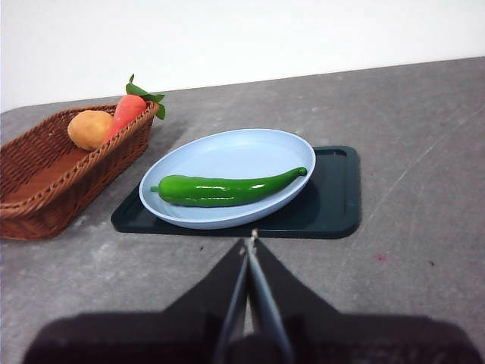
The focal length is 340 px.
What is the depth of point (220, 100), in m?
0.69
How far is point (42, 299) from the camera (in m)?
0.30
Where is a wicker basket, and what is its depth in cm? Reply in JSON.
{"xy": [41, 164], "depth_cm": 51.6}
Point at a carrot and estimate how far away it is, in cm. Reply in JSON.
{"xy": [132, 105], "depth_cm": 50.5}
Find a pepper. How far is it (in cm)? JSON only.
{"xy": [176, 189], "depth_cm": 35.9}
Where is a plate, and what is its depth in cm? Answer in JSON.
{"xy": [243, 153], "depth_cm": 44.9}
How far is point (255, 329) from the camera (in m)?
0.11
